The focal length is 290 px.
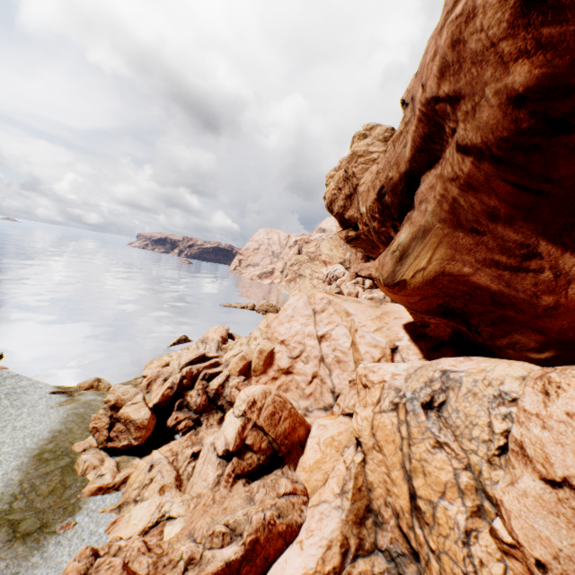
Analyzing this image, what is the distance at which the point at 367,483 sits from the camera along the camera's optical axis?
36.4 feet

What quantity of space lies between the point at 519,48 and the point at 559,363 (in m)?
8.25

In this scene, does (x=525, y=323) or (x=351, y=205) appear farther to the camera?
(x=351, y=205)

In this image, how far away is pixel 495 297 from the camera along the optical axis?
8.78m

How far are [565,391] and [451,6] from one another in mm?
10015

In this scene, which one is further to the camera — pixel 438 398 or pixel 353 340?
pixel 353 340

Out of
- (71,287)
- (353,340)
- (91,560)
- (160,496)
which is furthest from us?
(71,287)

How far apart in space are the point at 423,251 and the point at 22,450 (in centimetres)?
2070

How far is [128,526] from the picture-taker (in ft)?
39.0

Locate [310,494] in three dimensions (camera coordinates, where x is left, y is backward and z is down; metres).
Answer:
(-1.00, -12.52, 9.02)

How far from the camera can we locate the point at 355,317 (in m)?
16.6

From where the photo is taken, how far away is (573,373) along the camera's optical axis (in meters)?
7.09

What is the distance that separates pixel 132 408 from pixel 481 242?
1833 centimetres

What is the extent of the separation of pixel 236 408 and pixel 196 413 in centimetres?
619

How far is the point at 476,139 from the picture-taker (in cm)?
744

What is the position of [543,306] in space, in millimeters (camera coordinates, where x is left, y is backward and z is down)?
(-7029, -7906, 531)

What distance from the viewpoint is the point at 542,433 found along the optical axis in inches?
278

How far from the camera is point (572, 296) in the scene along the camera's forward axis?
291 inches

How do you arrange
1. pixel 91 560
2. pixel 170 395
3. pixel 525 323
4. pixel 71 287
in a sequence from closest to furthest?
pixel 525 323 → pixel 91 560 → pixel 170 395 → pixel 71 287

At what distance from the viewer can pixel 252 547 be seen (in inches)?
402

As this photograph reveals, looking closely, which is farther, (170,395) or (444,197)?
(170,395)

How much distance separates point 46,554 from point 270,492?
816 cm

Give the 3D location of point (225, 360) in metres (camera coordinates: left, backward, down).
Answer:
(4.48, -20.92, 5.33)
